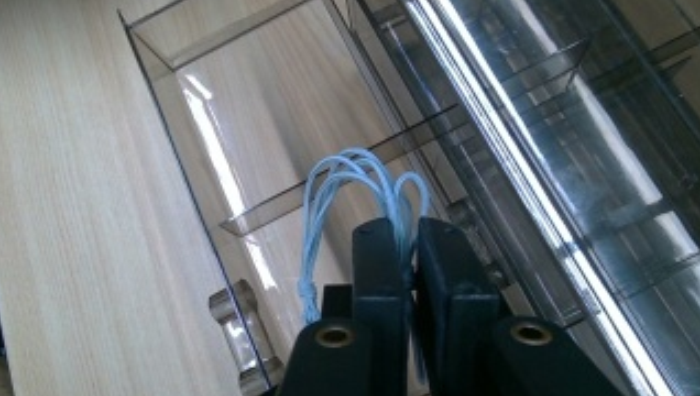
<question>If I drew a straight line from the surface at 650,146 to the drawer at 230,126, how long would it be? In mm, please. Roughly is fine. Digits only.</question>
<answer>208</answer>
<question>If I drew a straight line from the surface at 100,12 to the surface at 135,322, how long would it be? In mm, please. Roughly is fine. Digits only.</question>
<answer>181</answer>
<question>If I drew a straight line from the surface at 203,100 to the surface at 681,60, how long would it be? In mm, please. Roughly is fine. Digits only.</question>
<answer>236</answer>
